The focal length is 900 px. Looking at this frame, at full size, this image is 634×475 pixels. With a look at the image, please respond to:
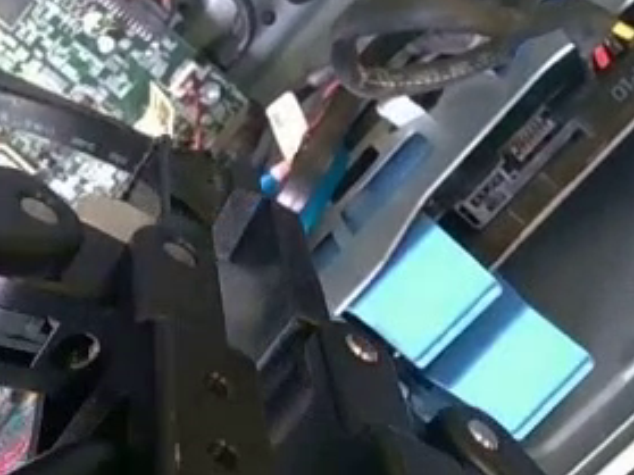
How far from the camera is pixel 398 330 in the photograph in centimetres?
20.4

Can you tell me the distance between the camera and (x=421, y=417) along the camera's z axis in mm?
118

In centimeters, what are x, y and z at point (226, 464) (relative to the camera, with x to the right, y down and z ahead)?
(-0.9, 2.1, 8.3)

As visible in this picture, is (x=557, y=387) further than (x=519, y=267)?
No

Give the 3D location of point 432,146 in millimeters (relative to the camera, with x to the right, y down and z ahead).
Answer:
(27, -22, 223)

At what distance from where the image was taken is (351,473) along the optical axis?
0.324ft

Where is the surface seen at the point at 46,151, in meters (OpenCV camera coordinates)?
(-0.096, -0.031, 0.311)

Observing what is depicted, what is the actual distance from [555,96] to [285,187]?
6.7cm

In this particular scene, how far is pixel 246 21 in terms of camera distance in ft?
1.007

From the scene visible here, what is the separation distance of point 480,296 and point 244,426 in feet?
0.404

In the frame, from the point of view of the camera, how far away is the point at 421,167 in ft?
0.724

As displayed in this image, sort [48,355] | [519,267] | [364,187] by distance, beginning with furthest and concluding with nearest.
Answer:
[519,267], [364,187], [48,355]

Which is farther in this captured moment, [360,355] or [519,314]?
[519,314]

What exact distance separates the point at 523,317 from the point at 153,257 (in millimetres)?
118

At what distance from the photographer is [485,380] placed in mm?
212

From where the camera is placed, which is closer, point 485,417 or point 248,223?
point 485,417

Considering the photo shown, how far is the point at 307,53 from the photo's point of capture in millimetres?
329

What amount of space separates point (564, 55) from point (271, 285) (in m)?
0.096

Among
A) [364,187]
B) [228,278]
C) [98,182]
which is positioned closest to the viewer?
[228,278]

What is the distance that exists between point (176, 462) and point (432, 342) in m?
0.134

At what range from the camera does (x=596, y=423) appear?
0.223 metres

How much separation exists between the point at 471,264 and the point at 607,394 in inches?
2.17

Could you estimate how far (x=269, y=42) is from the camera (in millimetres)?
324
